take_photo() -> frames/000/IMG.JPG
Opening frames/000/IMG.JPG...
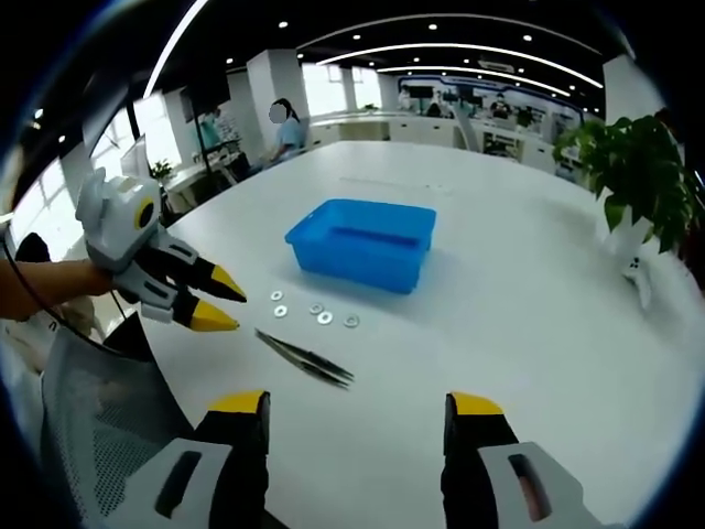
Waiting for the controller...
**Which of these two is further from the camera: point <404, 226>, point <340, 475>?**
Point <404, 226>

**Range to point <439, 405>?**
16.5 cm

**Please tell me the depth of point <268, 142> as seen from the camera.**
344.8 cm

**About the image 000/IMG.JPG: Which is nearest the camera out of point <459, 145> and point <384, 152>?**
Point <384, 152>

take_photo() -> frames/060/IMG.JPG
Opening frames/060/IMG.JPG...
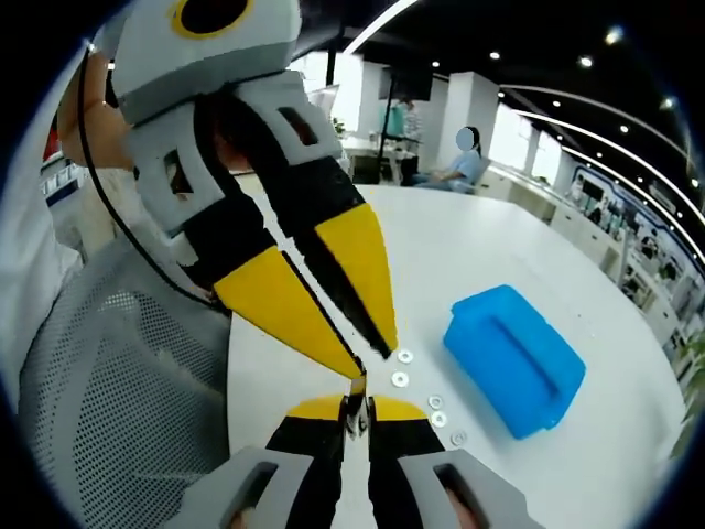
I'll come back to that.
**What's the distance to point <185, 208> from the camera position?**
5.3 cm

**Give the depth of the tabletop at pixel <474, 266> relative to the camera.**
39.6 cm

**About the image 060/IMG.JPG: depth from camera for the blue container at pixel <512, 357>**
23.2 cm

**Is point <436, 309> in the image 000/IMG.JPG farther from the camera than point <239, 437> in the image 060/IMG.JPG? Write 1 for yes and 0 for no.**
1

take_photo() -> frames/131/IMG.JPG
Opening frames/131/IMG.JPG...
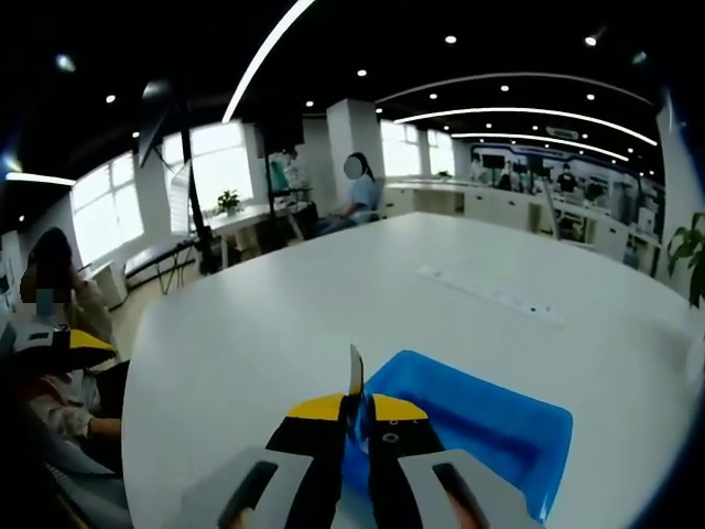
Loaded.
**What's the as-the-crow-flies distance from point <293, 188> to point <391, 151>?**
384.2 cm

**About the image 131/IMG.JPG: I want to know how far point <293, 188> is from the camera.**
161.8 cm

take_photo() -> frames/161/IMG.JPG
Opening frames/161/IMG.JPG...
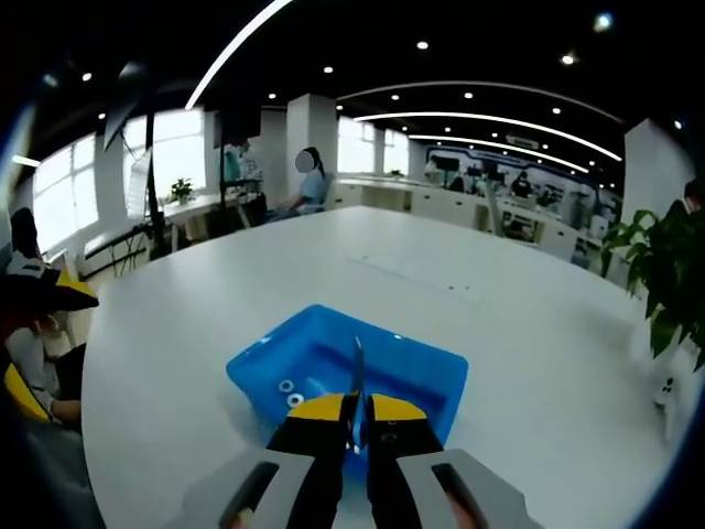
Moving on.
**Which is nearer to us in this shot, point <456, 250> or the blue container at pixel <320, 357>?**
The blue container at pixel <320, 357>

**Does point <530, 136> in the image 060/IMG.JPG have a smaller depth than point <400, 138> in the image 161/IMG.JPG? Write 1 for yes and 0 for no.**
1

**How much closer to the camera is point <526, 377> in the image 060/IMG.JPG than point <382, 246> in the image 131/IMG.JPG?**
42.9 cm

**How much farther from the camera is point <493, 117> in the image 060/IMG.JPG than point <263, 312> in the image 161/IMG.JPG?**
239.3 cm

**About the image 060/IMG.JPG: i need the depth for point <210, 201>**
5.6 cm

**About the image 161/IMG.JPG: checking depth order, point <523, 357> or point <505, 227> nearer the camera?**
Point <523, 357>

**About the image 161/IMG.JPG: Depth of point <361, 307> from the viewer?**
34.0 cm

